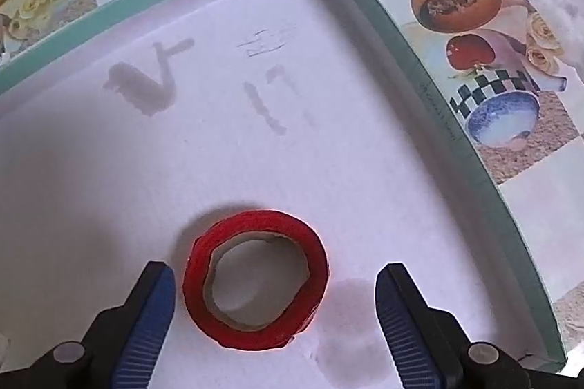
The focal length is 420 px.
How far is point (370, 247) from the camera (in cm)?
16.9
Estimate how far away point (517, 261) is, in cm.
14.1
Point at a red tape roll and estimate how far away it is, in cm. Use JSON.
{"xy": [249, 224], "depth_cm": 16.5}
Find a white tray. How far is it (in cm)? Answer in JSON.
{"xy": [34, 200], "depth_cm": 19.4}
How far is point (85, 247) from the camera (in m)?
0.18
